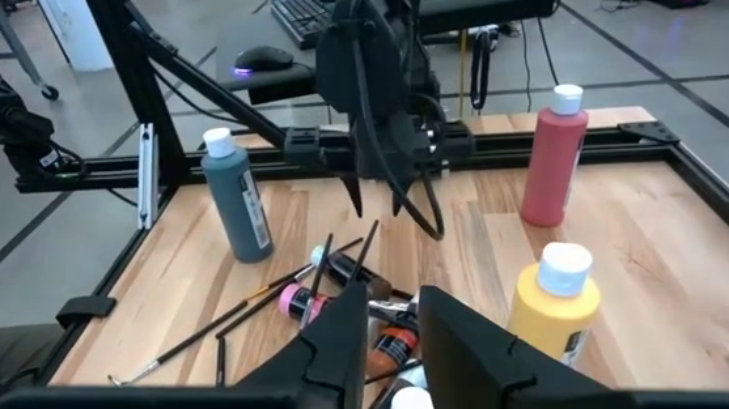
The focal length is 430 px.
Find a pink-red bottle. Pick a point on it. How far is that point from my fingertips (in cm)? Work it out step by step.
Where the fingertips would meet: at (394, 301), depth ≈ 10.9 cm
Pink-red bottle: at (560, 118), depth ≈ 44.0 cm
Forward = object depth − fingertip depth = 44.0 − 10.9 = 33.1 cm
Right of the fingertips ≈ 20.6 cm
Down from the fingertips ≈ -13.4 cm
Distance = √(forward² + right² + down²) = √(33.1² + 20.6² + (-13.4)²) = 41.2 cm
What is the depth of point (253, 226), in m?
0.487
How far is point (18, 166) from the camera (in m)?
0.673
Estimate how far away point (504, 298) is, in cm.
43.7
